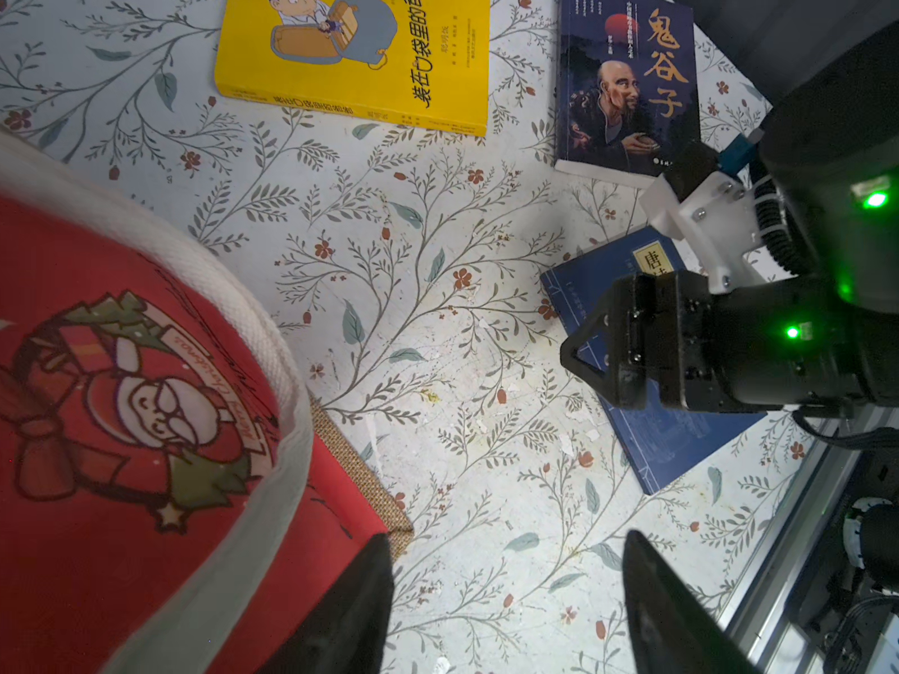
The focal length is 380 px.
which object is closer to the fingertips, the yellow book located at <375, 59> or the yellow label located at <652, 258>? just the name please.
the yellow label
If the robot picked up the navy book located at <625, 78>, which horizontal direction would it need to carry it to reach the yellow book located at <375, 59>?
left
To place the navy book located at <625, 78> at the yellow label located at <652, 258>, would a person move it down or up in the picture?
down
